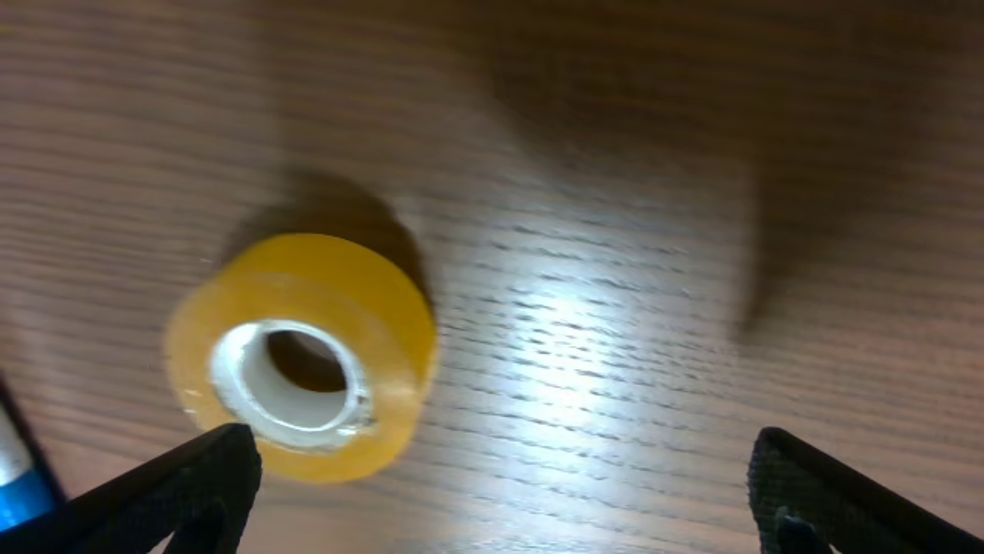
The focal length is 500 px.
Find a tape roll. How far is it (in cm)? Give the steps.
Location: (309, 285)
Opposite edges: (204, 286), (415, 420)
Size in pixels = sqrt((415 - 204)**2 + (420 - 286)**2) = 250 px
Actual size ~ 4.9 cm
Depth = focal length * actual size / size in pixels = 500 * 4.9 / 250 = 9.8 cm
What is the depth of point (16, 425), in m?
0.15
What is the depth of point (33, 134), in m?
0.10
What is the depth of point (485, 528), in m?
0.15
